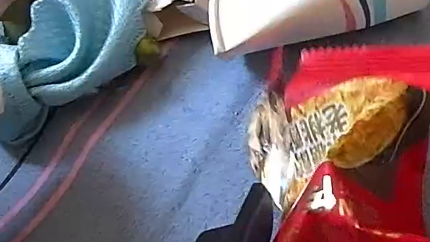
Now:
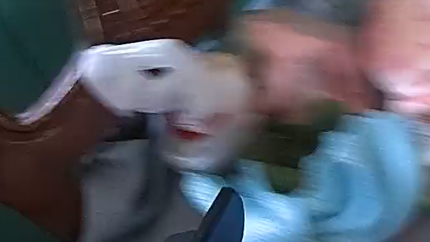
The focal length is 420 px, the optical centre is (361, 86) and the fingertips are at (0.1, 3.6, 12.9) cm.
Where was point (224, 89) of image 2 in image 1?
out of view
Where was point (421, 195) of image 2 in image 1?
[132, 38]
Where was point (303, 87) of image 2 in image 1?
out of view
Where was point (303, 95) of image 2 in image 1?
out of view
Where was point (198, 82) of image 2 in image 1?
out of view
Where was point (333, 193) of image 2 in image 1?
[38, 34]
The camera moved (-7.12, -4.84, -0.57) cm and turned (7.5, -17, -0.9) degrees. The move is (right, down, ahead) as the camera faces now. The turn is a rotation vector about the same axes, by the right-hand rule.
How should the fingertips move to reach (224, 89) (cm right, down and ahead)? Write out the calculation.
Match in image 1: out of view, so can't triangulate
Estimated depth ≈ 20.2 cm
Right of the camera ≈ -6.8 cm
Down from the camera ≈ 0.2 cm
Offset = (right, down, depth) - fingertips = (-6.8, 0.2, 20.2) - (0.1, 3.6, 12.9) = (-6.9, -3.4, 7.3) cm
Is that point where the fingertips would close? no
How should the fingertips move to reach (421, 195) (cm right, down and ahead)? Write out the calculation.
Match in image 1: (132, 38)
Lens distortion: too large to triangulate
Estimated depth ≈ 18.2 cm
Right of the camera ≈ 2.7 cm
Down from the camera ≈ 4.9 cm
Offset = (right, down, depth) - fingertips = (2.7, 4.9, 18.2) - (0.1, 3.6, 12.9) = (2.6, 1.3, 5.3) cm
Is that point where the fingertips would close? no
